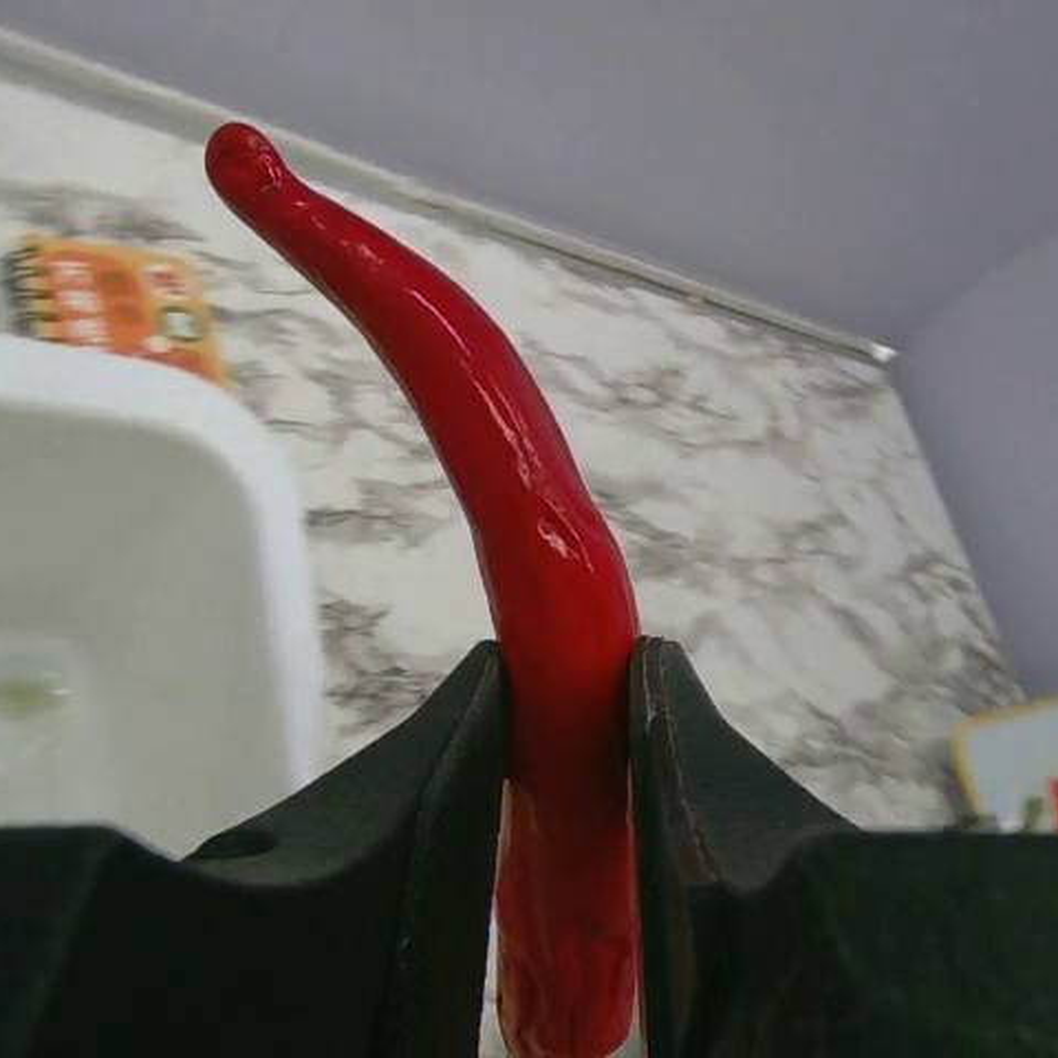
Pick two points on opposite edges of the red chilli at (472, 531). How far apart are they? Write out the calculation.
Actual span ~ 12.1 cm
Edges: (365, 222), (632, 993)
Span in pixels = sqrt((632 - 365)**2 + (993 - 222)**2) = 816 px
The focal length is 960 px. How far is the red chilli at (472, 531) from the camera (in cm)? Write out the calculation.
Depth = focal length * actual span / span in pixels = 960 * 12.1 / 816 = 14.2 cm
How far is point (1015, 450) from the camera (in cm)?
90.2
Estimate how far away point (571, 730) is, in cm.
13.4
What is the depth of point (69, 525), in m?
0.304
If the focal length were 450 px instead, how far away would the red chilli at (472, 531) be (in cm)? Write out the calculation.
Depth = focal length * actual span / span in pixels = 450 * 12.1 / 816 = 6.7 cm
